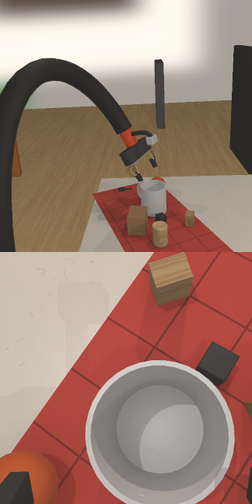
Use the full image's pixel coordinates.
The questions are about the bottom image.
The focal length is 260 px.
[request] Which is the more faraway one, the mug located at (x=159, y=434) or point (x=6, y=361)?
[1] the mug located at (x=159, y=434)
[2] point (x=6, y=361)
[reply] 2
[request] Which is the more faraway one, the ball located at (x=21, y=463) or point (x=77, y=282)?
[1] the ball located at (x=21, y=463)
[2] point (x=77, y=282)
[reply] 2
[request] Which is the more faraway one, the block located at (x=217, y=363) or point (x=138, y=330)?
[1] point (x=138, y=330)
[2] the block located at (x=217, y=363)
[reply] 1
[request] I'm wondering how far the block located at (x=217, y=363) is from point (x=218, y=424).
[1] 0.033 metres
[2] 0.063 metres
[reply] 2
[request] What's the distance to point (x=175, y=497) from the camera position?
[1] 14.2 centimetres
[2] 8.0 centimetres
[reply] 1
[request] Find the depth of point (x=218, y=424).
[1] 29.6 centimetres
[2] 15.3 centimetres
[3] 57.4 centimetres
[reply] 2
